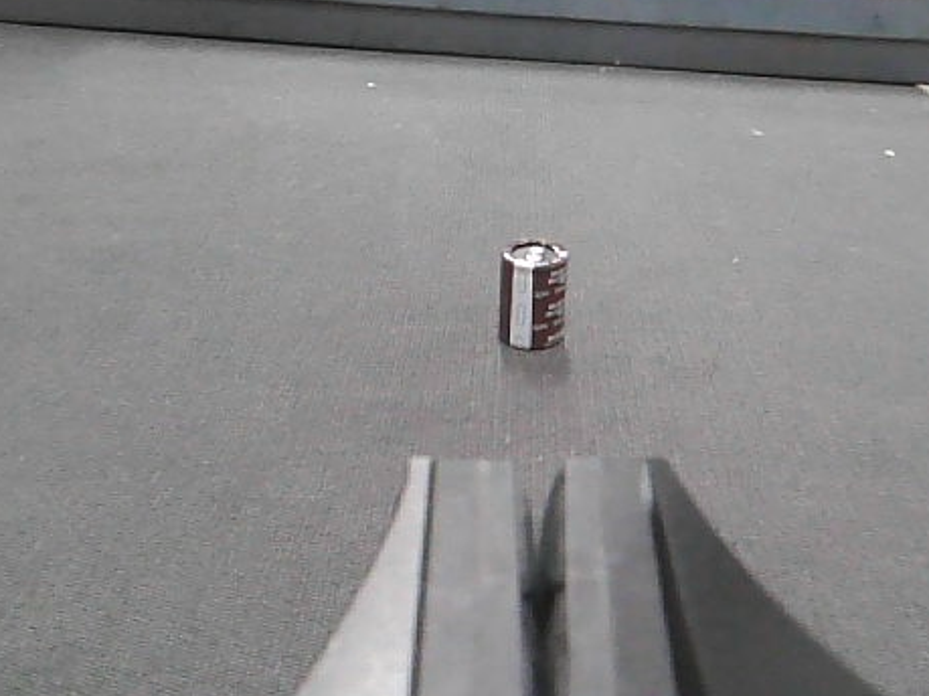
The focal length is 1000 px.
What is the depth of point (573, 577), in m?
0.091
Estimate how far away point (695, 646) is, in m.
0.080
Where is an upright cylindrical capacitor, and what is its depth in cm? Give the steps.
Position in the image: (533, 298)
Edge pixels: (533, 241), (533, 349)
Apparent size = 349 − 241 = 108 px
Real size ≈ 4.7 cm
Distance from the camera = focal length × real size / apparent size = 1000 × 4.7 / 108 = 43.5 cm
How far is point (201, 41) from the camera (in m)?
0.881
